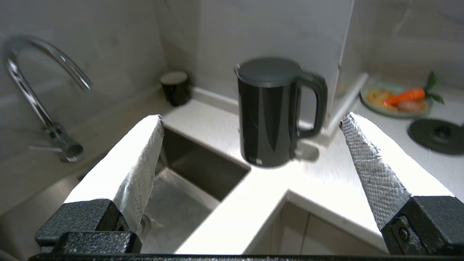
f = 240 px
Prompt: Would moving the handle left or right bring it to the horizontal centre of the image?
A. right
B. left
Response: B. left

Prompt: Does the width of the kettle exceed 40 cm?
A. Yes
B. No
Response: B. No

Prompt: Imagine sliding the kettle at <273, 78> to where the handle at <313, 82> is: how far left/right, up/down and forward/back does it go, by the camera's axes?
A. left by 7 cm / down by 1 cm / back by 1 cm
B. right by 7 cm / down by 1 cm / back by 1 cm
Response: B. right by 7 cm / down by 1 cm / back by 1 cm

